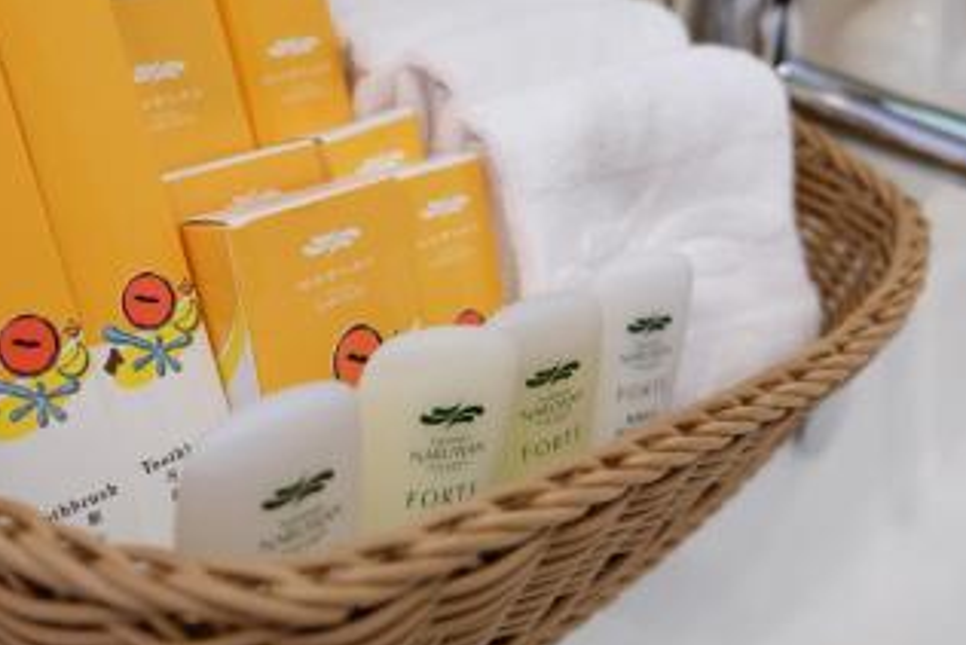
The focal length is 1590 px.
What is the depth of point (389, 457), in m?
0.371
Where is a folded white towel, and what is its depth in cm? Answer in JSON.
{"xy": [661, 197], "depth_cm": 45.7}
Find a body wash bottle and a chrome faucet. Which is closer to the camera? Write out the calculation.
Body wash bottle: pixel (432, 420), depth ≈ 36.9 cm
Chrome faucet: pixel (915, 129), depth ≈ 51.2 cm
Depths: 36.9 < 51.2
Closer: body wash bottle
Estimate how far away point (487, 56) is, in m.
0.445
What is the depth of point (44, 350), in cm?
36.9
